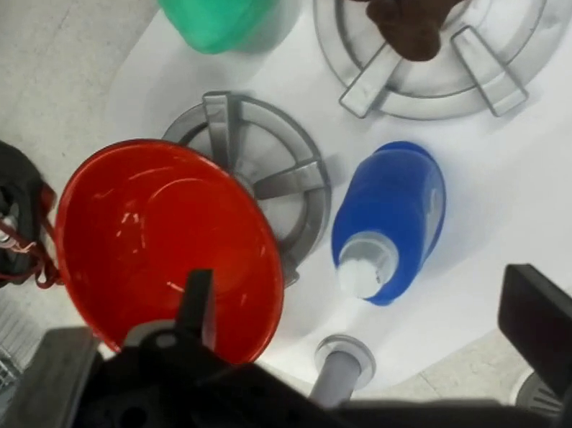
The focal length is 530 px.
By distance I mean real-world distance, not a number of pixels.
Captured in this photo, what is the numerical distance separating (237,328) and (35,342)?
3.324 feet

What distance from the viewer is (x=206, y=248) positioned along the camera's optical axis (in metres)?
0.37

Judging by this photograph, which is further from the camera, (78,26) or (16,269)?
(16,269)

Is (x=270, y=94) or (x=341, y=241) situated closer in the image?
(x=341, y=241)

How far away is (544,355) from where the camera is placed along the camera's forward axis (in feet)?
0.46

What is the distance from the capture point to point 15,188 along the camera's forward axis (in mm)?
993

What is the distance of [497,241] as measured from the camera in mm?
325

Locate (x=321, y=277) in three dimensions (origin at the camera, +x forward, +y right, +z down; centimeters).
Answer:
(37.9, 2.5, 4.6)

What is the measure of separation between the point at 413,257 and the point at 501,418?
168 mm

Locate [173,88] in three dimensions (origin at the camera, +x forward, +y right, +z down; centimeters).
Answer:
(37.1, -7.9, -8.8)

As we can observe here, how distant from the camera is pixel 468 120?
309mm

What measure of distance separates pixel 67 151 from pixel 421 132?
34.10 inches

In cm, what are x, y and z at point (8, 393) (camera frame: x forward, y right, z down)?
(102.6, -55.6, 36.1)

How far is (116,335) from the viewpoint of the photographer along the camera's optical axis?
1.187 ft

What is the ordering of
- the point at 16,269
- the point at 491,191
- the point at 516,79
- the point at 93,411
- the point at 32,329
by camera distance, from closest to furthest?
the point at 93,411
the point at 516,79
the point at 491,191
the point at 16,269
the point at 32,329

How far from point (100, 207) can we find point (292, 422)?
0.30 metres

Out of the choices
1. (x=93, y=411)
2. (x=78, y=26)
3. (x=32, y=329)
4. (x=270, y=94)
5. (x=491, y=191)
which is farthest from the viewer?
(x=32, y=329)

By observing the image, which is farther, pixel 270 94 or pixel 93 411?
pixel 270 94

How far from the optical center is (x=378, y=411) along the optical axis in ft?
0.30

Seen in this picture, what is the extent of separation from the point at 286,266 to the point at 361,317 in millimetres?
68

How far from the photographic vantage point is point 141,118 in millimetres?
388

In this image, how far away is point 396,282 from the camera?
25.9 cm

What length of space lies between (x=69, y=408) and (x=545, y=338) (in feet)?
0.38
